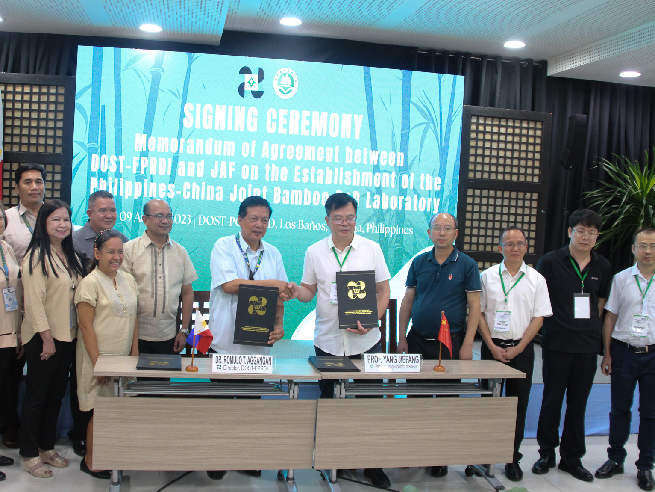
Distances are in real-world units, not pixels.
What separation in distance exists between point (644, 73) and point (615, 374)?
350cm

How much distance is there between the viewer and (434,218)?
3.06m

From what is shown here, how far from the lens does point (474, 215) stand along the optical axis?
516 centimetres

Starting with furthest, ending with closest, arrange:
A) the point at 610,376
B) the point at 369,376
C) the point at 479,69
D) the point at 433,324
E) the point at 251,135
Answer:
1. the point at 479,69
2. the point at 251,135
3. the point at 610,376
4. the point at 433,324
5. the point at 369,376

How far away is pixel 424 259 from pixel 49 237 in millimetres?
2071

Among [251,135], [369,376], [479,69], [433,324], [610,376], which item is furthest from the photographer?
[479,69]

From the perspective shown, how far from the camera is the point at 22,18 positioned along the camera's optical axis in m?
4.21

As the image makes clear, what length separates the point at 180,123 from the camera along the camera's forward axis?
4.43m

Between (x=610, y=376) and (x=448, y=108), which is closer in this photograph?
(x=610, y=376)

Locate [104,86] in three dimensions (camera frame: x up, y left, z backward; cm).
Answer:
(133, 186, -430)

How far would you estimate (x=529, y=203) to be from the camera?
530 cm

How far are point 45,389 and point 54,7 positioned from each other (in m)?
3.03

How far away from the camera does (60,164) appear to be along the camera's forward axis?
4.33 m

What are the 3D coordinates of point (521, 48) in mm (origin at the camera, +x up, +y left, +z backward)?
(1864, -1826, -5190)

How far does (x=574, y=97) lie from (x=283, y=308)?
455 cm

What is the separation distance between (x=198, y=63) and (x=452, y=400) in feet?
11.1

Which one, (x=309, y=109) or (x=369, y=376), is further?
(x=309, y=109)

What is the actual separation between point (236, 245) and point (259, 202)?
10.8 inches

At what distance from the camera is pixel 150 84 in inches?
172

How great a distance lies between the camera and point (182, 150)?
444 centimetres

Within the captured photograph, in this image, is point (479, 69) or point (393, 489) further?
point (479, 69)

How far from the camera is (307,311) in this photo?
4.75 metres

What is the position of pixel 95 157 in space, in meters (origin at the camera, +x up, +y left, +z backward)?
(0.74, 1.94, -4.29)
